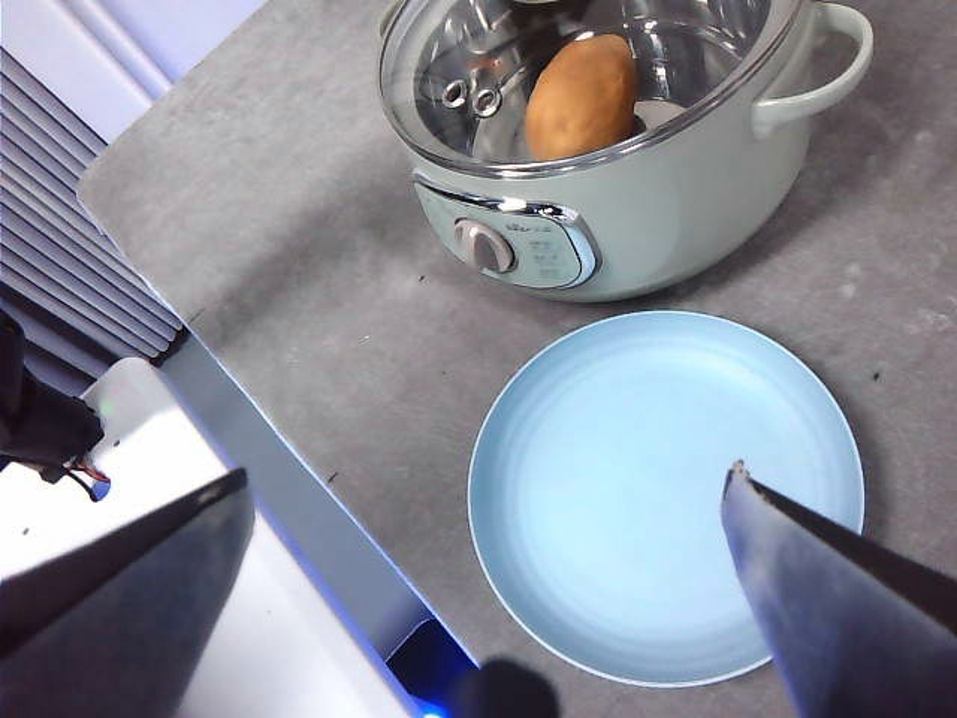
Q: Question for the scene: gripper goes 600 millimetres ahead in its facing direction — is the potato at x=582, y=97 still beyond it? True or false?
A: False
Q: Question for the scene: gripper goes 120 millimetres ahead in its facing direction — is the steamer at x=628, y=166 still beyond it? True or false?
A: True
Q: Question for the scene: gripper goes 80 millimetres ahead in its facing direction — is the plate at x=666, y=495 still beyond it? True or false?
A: True
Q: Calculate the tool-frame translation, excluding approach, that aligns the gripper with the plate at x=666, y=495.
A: Right: 95 millimetres / down: 129 millimetres
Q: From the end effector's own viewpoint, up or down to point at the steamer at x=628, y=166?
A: up
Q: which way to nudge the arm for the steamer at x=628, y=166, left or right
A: right
